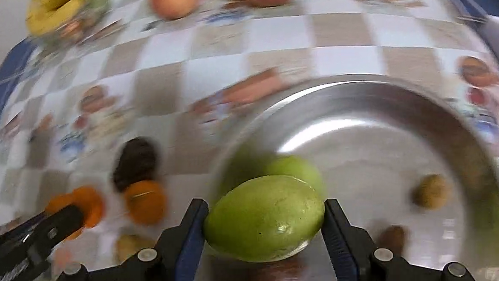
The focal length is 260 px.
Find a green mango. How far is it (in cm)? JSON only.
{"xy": [266, 224], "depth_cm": 9.8}
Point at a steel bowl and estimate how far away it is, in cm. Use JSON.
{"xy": [391, 109], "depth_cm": 19.6}
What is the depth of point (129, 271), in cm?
6.9
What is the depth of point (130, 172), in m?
0.20
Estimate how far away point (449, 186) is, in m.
0.17
